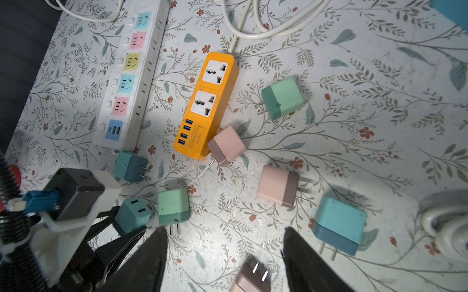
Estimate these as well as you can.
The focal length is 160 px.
| required jaw opening for the teal cube-shaped plastic plug at <174, 210> | 43 mm |
| required jaw opening for the pink cube-shaped plastic plug at <226, 146> | 46 mm |
| distance between the teal cube-shaped plastic plug at <174, 210> and the pink cube-shaped plastic plug at <226, 146> | 115 mm |
